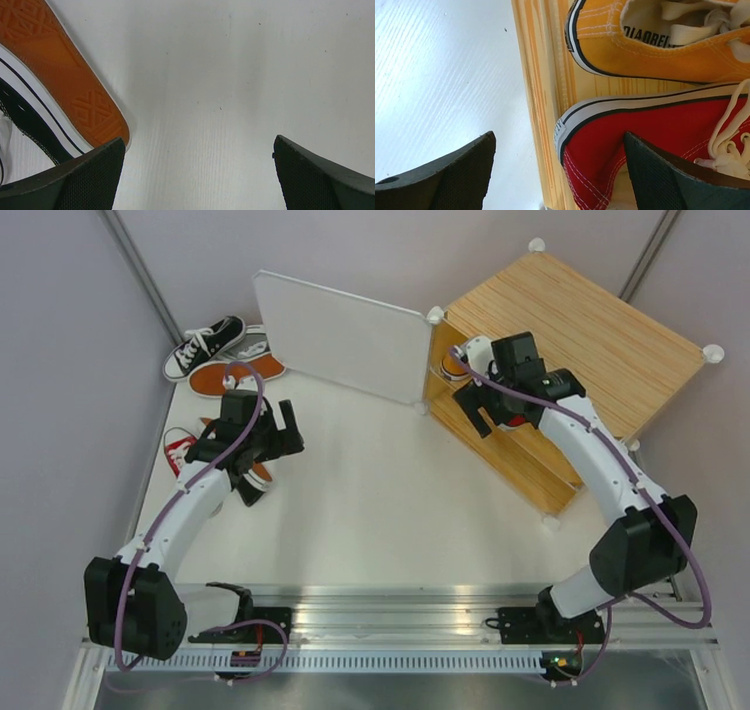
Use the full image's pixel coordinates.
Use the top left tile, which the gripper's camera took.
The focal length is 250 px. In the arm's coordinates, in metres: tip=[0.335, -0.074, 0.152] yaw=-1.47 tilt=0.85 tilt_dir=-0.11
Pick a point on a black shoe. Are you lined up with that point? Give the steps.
Black shoe: at (29, 115)
Going straight down, the gripper lands at: (169, 120)
Gap right in the picture ~ -0.126 m
Gap up in the picture ~ 0.012 m
Picture right, in the arm's axes = (cos(yaw), sin(yaw)) = (cos(-1.47), sin(-1.47)) = (0.101, -0.995)
Picture up, in the arm's axes = (-sin(yaw), cos(yaw)) = (0.995, 0.101)
Move = gap right * picture right + gap up * picture up = -0.126 * (0.101, -0.995) + 0.012 * (0.995, 0.101) = (-0.001, 0.127) m
New position = tip + move = (0.335, -0.074) + (-0.001, 0.127) = (0.334, 0.053) m
Distance to move = sqrt((-0.001)**2 + 0.127**2) = 0.127 m
Lined up (within 0.02 m)? 0.127 >= 0.02, so no
